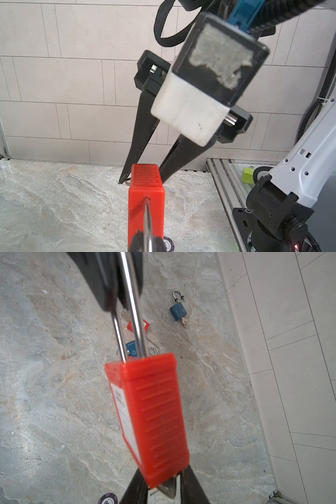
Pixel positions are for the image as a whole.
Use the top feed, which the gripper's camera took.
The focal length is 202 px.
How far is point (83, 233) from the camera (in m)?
0.45
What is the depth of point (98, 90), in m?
0.64
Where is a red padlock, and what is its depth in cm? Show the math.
Position in the image: (146, 191)
Opposite edges: (128, 205), (164, 205)
Size in the image = 164 - 128 = 36 px
True size ≈ 2.1 cm
Depth = focal length × true size / size in the image = 202 × 2.1 / 36 = 11.8 cm
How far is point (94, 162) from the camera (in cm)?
74.1
